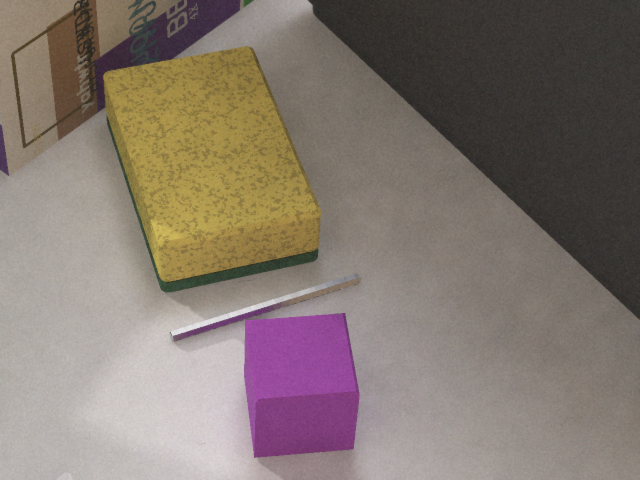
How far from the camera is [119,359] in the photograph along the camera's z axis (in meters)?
0.639

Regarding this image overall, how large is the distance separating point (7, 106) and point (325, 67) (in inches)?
6.09

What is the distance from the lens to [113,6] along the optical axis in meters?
0.690

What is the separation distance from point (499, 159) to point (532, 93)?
0.227ft

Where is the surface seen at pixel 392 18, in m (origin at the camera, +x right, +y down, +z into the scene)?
(0.031, -0.093, 0.693)

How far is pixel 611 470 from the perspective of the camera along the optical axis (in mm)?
617

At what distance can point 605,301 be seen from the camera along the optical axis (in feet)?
2.196

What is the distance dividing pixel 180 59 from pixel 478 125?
13.1 centimetres

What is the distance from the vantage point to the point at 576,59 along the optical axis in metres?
0.574

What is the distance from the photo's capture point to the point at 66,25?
0.672 m

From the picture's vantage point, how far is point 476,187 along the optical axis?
707 millimetres

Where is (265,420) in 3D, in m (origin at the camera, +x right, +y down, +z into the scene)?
(-0.020, 0.065, 0.594)

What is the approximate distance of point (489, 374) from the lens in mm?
643

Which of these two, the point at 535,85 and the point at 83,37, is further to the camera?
the point at 83,37

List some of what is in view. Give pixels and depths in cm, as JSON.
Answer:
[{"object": "sponge", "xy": [211, 169], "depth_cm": 66.5}]

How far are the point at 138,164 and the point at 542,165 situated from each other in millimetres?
162

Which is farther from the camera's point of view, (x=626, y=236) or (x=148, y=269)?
(x=148, y=269)
